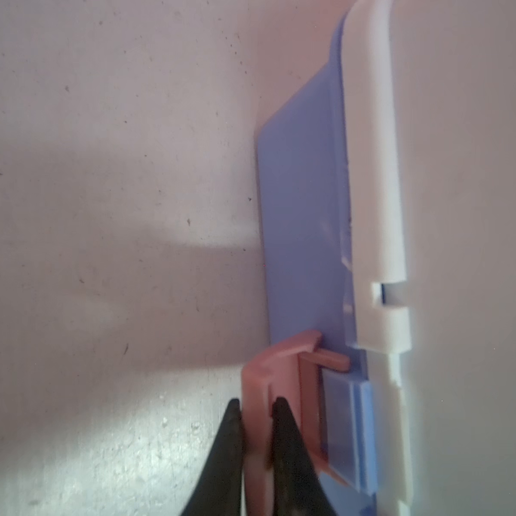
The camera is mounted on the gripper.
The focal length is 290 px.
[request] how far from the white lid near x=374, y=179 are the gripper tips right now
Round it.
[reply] 3 inches
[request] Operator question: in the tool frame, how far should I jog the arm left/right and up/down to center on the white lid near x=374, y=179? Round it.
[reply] 1 inch to the right, 3 inches up
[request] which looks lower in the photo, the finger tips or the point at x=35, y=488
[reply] the point at x=35, y=488
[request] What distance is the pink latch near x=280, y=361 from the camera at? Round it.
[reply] 4 inches
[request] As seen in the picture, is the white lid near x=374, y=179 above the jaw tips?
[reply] yes
